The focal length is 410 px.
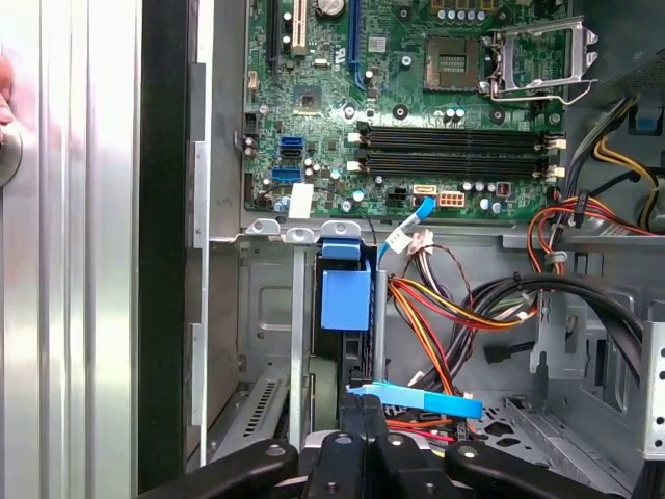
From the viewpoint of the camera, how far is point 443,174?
1.035 ft

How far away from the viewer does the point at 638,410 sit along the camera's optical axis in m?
0.184

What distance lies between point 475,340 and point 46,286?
36.7 centimetres

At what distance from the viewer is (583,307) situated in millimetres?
280

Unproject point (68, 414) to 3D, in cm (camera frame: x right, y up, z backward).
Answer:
(-23.0, -13.8, -35.3)

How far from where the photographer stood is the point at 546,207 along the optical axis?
0.303 meters

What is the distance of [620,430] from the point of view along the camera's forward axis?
0.804ft

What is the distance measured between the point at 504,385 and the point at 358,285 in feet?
0.749

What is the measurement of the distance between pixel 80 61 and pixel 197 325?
293 millimetres

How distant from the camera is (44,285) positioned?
34.8 centimetres

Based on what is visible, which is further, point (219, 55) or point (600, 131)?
point (600, 131)

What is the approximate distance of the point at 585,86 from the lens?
29.4cm

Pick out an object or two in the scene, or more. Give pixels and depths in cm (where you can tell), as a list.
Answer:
- disk [343, 313]: 18.4 cm
- green motherboard [416, 104]: 31.9 cm
- flat blue cable [416, 397]

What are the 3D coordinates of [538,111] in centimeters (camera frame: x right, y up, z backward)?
(15.8, 11.0, -31.2)

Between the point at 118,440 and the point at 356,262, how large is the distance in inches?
11.99

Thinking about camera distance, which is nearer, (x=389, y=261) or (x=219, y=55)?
(x=219, y=55)

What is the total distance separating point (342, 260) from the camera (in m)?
0.184

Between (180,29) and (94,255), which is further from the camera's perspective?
(94,255)
